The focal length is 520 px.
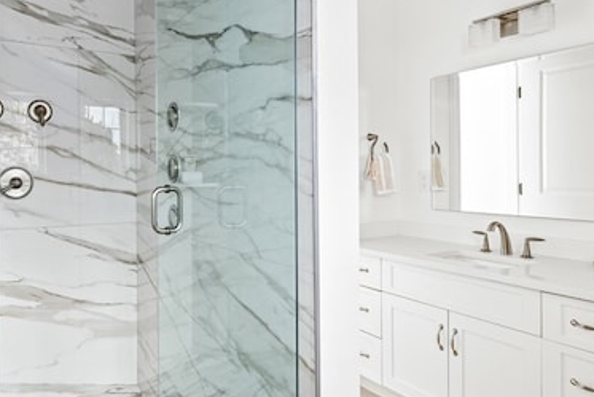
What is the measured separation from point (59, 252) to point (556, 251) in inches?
95.6

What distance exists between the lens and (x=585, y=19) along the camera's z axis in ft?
8.36

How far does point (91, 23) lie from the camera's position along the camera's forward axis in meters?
2.52

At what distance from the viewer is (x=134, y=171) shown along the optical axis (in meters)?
2.68

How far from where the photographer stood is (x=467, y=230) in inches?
121

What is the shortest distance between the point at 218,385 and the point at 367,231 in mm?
1682

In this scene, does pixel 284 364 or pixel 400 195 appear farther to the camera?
pixel 400 195

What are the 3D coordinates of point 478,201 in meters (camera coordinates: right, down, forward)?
(0.97, 0.01, 3.02)

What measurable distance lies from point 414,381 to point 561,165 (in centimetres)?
125

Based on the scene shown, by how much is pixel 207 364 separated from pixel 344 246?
741 millimetres

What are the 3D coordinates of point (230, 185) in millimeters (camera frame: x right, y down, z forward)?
(-230, -44, 1743)

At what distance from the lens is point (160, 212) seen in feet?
7.21

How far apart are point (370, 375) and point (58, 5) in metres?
2.50

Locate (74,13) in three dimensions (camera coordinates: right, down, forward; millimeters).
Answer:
(-1127, -935, 2462)

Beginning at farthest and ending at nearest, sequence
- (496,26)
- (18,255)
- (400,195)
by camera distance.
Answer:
(400,195), (496,26), (18,255)

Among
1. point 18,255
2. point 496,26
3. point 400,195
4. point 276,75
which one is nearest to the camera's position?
point 276,75

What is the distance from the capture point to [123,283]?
270 cm

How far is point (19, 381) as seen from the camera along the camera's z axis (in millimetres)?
2414

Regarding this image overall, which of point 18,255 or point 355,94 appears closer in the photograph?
point 355,94

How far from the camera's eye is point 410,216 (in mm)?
3395

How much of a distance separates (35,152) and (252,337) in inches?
57.8

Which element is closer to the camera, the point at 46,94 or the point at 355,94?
the point at 355,94

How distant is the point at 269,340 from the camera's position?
166 cm
